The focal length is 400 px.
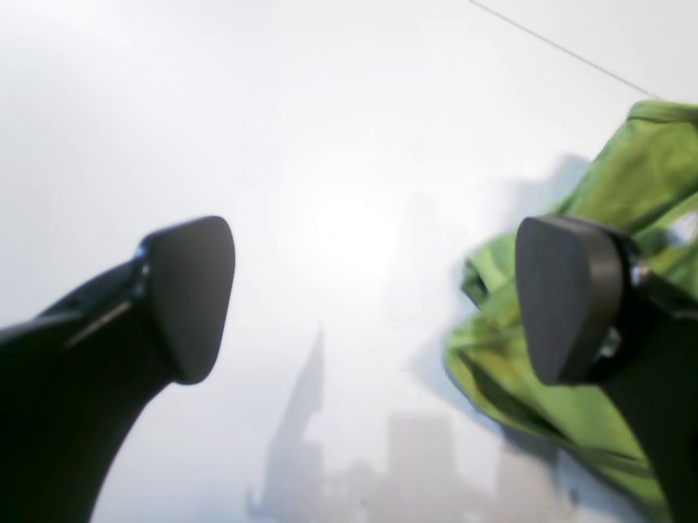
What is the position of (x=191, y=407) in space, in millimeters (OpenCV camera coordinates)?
(-95, 90, 249)

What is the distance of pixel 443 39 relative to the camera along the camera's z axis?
247 millimetres

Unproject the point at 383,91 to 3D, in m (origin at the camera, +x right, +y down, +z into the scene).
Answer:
(0.022, -0.107, 0.249)

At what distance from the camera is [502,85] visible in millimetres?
239

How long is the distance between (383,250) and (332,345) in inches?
2.57

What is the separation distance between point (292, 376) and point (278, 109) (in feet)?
0.551

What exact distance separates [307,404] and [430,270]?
0.358ft

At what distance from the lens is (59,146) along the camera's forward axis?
27.8 cm

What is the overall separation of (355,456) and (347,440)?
1.0cm

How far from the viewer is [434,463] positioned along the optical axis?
22.6 cm

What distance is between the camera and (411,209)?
0.788 ft

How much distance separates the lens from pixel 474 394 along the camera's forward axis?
0.208 meters

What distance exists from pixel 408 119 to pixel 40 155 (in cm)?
24.5

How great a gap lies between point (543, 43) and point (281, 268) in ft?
0.706

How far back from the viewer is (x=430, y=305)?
233mm

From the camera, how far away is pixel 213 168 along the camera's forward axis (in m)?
0.261

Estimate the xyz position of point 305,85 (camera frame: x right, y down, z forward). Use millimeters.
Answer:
(-27, -112, 256)

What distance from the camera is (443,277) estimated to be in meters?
0.233
